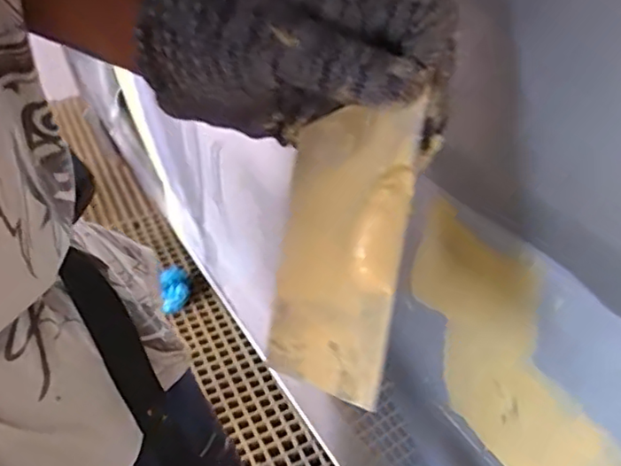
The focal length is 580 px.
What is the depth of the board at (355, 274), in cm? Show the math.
Opposite edges: (365, 107), (320, 390)
Actual span ~ 13.2 cm
Span in pixels = sqrt((365 - 320)**2 + (390 - 107)**2) = 287 px
Depth = focal length * actual span / span in pixels = 580 * 13.2 / 287 = 26.7 cm
